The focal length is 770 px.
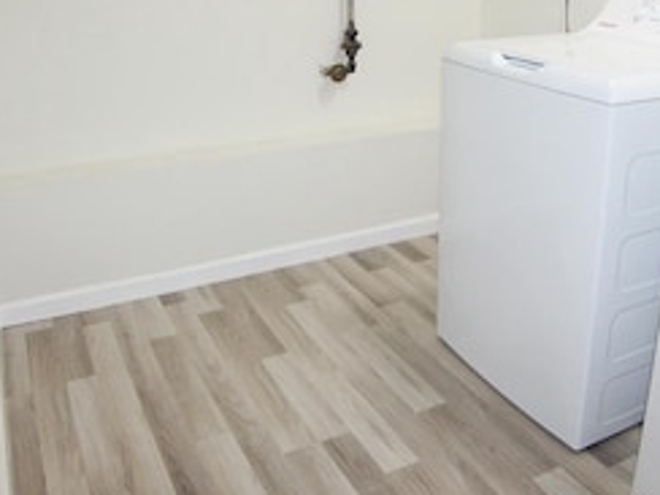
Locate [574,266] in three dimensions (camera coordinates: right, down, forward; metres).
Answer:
(0.62, 0.04, 1.91)

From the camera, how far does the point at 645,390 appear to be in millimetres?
2111

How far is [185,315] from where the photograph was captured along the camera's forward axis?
2.85 meters

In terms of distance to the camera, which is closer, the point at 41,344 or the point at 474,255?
the point at 474,255

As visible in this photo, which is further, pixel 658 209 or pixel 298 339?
pixel 298 339

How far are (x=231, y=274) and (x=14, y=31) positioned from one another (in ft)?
3.86

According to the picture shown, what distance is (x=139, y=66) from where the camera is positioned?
289 cm

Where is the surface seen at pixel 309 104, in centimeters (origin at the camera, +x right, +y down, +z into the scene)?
(-8, -61, 321)

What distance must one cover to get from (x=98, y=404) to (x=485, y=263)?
1.21m

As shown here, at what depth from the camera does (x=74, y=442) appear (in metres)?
2.20

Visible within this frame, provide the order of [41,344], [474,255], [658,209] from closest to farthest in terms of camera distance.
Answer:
[658,209] → [474,255] → [41,344]

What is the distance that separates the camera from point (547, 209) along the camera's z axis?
1.96 meters

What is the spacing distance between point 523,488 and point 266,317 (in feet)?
3.81

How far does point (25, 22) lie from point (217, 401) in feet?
4.81

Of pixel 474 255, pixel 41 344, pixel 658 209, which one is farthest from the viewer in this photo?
pixel 41 344

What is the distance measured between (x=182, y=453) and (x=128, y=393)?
364 mm

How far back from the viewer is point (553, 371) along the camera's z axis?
2067 millimetres

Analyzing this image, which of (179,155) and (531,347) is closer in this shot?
(531,347)

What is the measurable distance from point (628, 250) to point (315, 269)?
1545 millimetres

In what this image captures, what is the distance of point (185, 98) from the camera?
9.83 ft

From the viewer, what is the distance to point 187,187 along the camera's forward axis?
9.67 ft

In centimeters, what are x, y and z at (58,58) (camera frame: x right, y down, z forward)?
(-96, -68, 277)

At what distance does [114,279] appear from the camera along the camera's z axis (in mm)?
2943
